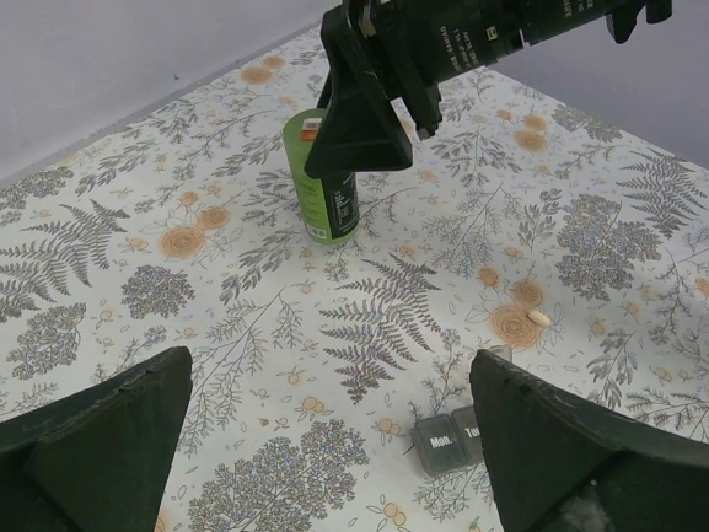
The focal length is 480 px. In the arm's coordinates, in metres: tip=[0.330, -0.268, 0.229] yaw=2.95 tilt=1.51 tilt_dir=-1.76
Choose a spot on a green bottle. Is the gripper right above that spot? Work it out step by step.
Green bottle: at (327, 199)
Going straight down, the gripper lands at: (308, 521)
Gap right in the image ≈ 0.004 m
Gap up in the image ≈ 0.213 m
Image right, in the arm's axes = (cos(yaw), sin(yaw)) = (cos(2.95), sin(2.95)) = (-0.982, 0.190)
Image up, in the arm's axes = (-sin(yaw), cos(yaw)) = (-0.190, -0.982)
Move = gap right * image right + gap up * image up = 0.004 * (-0.982, 0.190) + 0.213 * (-0.190, -0.982) = (-0.044, -0.208) m
Target = tip + move = (0.330, -0.268) + (-0.044, -0.208) = (0.286, -0.476) m
Length of the move = sqrt((-0.044)^2 + (-0.208)^2) = 0.213 m
Lined up (within 0.02 m)? 0.213 >= 0.02, so no
